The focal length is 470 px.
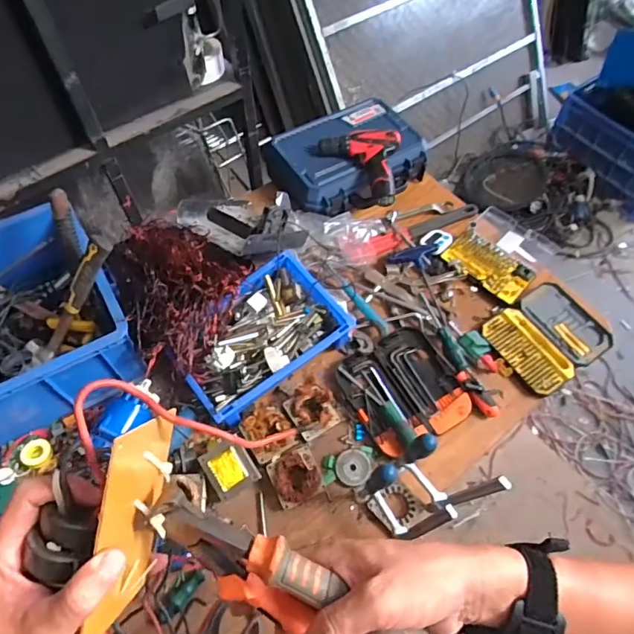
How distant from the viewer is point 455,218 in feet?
3.87

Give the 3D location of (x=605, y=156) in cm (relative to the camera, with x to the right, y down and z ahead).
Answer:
(142.5, -79.2, 233.2)

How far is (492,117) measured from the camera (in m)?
2.39

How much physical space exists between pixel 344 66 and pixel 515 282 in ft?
4.01

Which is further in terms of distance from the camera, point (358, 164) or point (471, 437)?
point (358, 164)

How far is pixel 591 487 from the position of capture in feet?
5.34

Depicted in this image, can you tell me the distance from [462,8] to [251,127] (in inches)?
60.70

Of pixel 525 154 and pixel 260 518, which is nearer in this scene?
pixel 260 518

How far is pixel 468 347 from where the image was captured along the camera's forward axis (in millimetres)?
958

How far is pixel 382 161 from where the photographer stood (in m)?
1.07

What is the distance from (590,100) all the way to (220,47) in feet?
6.40

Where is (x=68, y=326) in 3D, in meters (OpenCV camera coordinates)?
(-0.458, 0.017, 0.872)

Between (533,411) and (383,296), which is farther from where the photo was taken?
(533,411)

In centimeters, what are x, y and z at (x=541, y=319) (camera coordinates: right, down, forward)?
(49.9, 0.6, 105.1)

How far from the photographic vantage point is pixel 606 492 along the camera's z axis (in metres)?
1.61

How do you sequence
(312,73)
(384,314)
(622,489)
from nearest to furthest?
(384,314)
(622,489)
(312,73)

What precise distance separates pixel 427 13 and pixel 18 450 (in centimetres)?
218.7

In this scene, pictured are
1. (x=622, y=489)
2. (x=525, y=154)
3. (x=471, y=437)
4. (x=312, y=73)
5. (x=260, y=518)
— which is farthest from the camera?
(x=525, y=154)

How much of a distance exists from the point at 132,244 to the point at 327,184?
457 mm

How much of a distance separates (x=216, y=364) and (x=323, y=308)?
0.765 feet

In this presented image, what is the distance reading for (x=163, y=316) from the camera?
80.0cm

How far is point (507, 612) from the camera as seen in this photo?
0.969 ft

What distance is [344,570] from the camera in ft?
0.98
